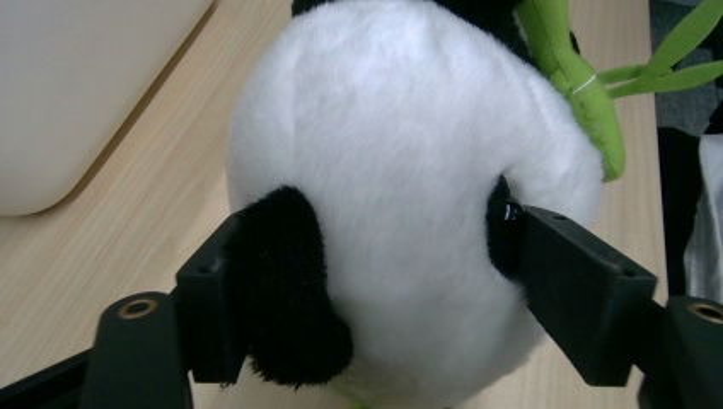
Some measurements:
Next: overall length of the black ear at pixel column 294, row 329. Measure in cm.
4.0 centimetres
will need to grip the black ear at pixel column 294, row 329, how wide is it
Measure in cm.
1.8 centimetres
